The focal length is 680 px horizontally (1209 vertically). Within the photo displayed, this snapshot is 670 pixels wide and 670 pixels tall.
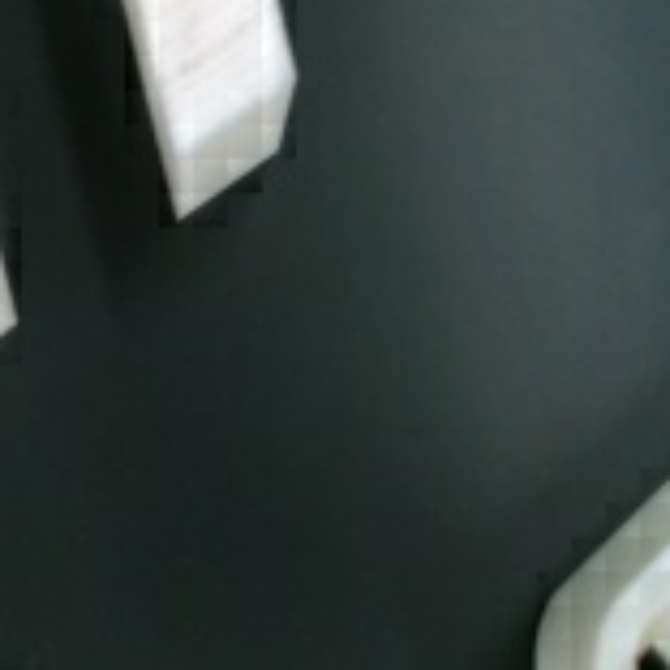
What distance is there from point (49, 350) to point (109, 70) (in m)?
0.046

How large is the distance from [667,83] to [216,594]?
164mm

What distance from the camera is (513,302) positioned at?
20.1 cm

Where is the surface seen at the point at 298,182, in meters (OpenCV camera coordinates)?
(-0.010, -0.024, 0.191)

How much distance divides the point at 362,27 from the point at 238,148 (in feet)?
0.165

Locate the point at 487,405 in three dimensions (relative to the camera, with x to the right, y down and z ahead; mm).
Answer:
(43, 11, 195)

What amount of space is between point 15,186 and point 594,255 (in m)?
0.165

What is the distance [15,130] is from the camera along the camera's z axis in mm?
176

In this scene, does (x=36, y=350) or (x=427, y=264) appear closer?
(x=36, y=350)

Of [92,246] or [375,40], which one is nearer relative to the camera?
[92,246]

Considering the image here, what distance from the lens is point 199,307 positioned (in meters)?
0.181

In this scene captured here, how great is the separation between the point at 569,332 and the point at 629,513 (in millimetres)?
34

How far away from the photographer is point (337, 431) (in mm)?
186

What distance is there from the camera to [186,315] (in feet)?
0.592

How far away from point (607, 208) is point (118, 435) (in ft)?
0.485

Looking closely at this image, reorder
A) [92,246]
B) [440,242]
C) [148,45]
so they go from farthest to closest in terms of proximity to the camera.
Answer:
[440,242] > [92,246] > [148,45]

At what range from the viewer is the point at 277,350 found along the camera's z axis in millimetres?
185

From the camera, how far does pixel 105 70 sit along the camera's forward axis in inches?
7.20

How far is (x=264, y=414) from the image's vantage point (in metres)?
0.182

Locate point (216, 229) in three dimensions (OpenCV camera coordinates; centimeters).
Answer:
(-3.2, -1.6, 18.5)

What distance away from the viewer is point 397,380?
7.51 inches

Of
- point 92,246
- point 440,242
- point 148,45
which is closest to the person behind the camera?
point 148,45

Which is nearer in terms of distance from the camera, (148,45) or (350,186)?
(148,45)
